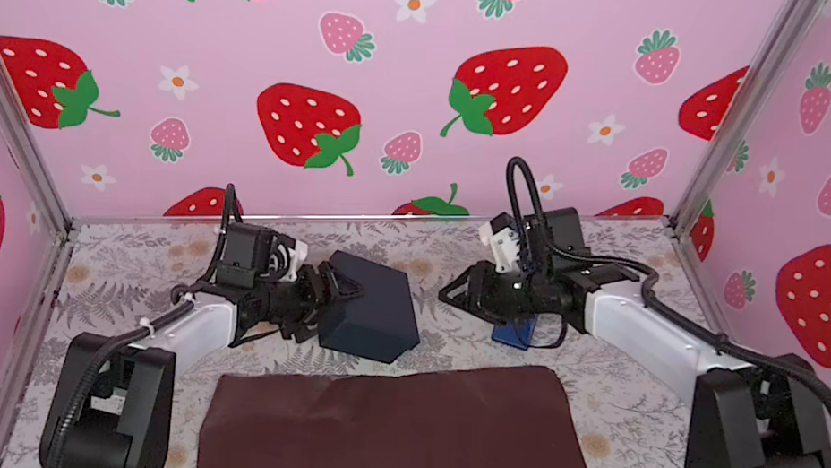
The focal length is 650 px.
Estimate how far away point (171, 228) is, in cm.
123.7
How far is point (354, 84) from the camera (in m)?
1.063
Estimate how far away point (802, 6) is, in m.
0.928
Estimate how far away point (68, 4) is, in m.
0.948
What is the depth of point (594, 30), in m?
0.996
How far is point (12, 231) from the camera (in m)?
1.116
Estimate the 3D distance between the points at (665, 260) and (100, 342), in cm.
102.2
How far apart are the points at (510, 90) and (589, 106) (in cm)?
14.9
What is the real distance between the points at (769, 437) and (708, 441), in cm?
5.7
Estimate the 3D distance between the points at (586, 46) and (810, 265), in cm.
45.7
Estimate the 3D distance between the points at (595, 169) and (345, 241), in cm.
47.3
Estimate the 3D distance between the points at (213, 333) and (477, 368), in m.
0.490
